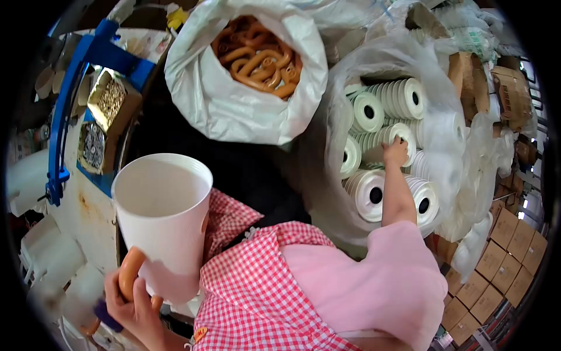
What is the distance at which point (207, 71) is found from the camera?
323 mm

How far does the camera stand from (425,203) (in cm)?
47.6

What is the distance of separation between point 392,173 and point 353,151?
0.737ft

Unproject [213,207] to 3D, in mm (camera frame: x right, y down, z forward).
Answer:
(-144, 54, 364)

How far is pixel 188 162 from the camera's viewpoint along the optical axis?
0.27m

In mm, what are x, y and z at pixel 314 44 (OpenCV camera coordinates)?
(66, -270, 272)

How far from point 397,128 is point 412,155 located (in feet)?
0.50

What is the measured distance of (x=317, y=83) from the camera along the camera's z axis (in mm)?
335

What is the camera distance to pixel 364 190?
0.54 m

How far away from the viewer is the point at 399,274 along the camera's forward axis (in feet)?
0.51

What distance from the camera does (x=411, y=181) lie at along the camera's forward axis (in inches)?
19.70

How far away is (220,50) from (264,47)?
0.13m

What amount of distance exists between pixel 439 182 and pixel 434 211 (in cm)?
11.1

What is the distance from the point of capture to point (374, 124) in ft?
2.19

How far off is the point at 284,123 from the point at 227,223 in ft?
0.87

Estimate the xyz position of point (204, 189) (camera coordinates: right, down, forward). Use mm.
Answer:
(-119, 11, 264)

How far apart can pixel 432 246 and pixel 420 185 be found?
1.34m

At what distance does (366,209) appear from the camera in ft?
1.80
